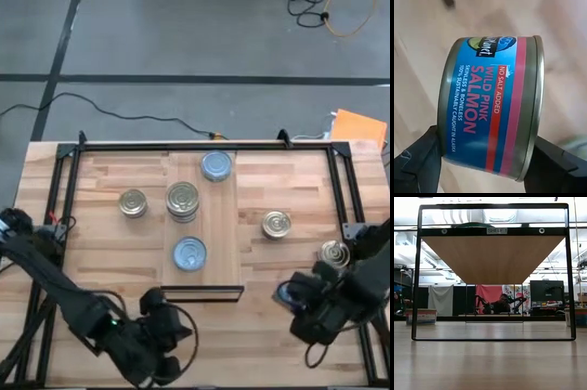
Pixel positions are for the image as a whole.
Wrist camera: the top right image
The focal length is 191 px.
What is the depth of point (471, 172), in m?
0.25
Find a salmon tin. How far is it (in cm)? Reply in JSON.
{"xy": [491, 102], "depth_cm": 8.1}
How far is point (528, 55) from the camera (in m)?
0.09
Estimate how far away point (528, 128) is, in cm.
7.9
